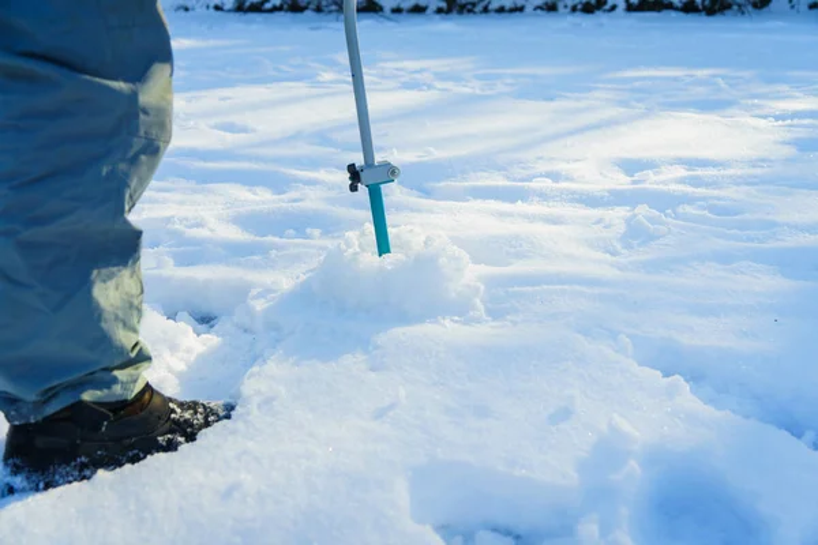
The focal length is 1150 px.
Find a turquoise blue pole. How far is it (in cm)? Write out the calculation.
Location: (379, 220)
Opposite edges: (374, 185), (383, 255)
Apparent size = sqrt((383 - 374)^2 + (255 - 185)^2) = 71 px
Actual size: about 11.9 cm
Distance = focal length * actual size / apparent size = 1150 * 11.9 / 71 = 192.7 cm
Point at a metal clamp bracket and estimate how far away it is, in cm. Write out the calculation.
Location: (371, 175)
Opposite edges: (349, 177), (400, 170)
Apparent size = sqrt((400 - 349)^2 + (177 - 170)^2) = 51 px
Actual size: about 8.6 cm
Distance = focal length * actual size / apparent size = 1150 * 8.6 / 51 = 193.9 cm
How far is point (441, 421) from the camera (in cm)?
164.6
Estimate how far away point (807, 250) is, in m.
2.114
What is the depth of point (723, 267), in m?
2.061
